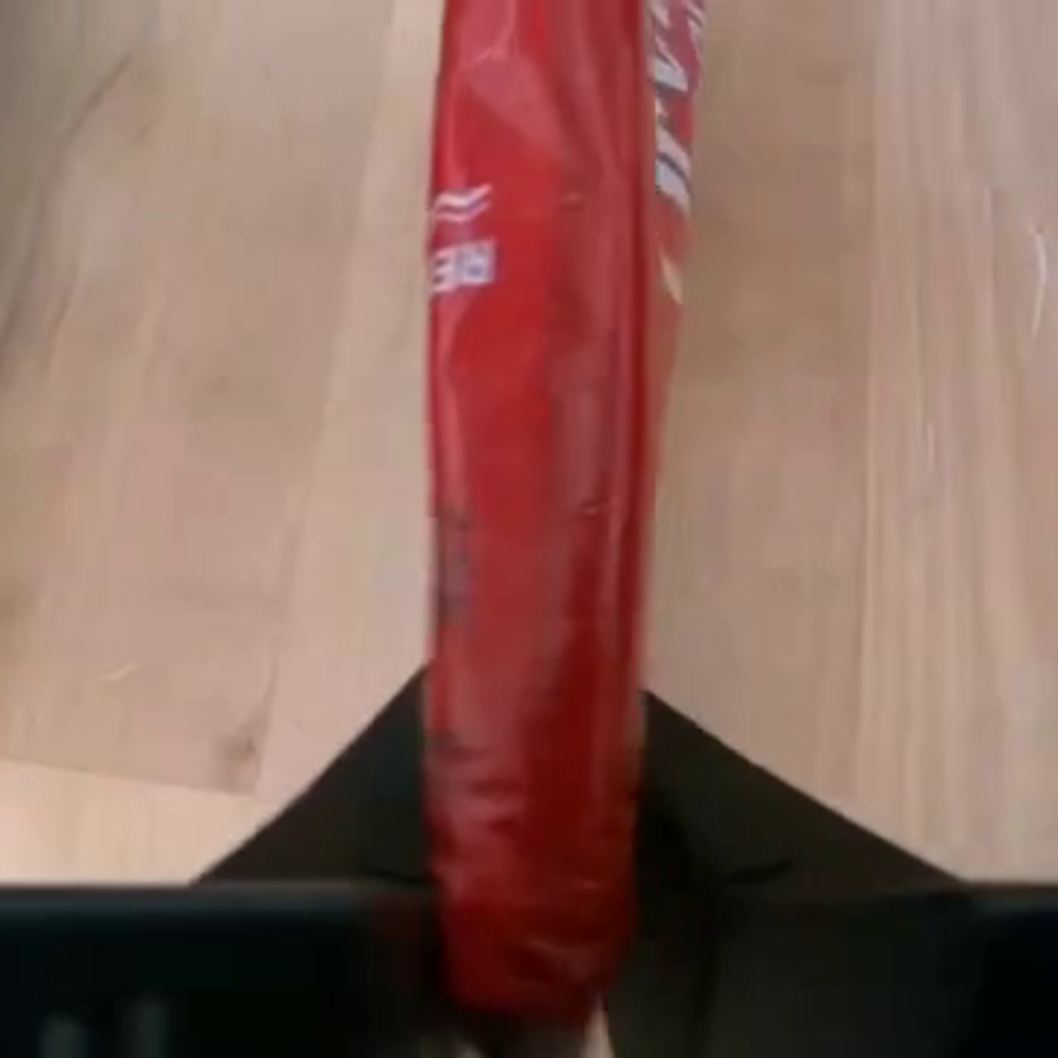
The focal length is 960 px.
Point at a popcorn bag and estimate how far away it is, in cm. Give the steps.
Position in the image: (568, 72)
Edge pixels: (433, 496), (647, 512)
Span in the image = sqrt((647 - 433)^2 + (512 - 496)^2) = 215 px
Real span ≈ 1.6 cm
Depth = focal length * real span / span in the image = 960 * 1.6 / 215 = 7.1 cm
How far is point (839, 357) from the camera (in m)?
0.165
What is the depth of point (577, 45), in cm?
7.1
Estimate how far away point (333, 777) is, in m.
0.074
